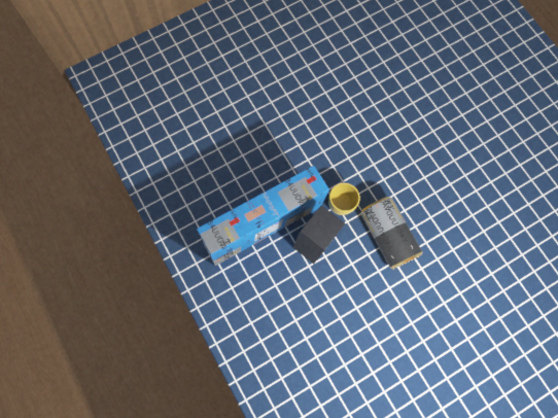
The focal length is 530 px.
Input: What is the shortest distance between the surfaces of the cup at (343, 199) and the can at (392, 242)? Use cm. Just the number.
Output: 1.3
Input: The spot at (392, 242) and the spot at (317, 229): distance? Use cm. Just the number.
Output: 17.1
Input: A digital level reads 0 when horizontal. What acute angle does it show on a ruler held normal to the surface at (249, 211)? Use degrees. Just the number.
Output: 90
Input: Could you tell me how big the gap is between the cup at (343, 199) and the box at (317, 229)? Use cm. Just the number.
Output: 4.0
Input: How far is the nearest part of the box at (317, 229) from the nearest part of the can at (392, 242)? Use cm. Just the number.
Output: 6.7
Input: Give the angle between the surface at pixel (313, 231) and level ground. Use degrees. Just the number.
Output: 0
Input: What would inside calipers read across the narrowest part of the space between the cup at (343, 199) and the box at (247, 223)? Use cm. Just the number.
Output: 1.2
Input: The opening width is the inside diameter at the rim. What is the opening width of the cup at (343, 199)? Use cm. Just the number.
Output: 5.2
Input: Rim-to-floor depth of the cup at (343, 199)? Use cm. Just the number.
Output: 4.6
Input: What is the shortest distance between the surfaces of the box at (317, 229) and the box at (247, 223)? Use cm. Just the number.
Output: 2.1
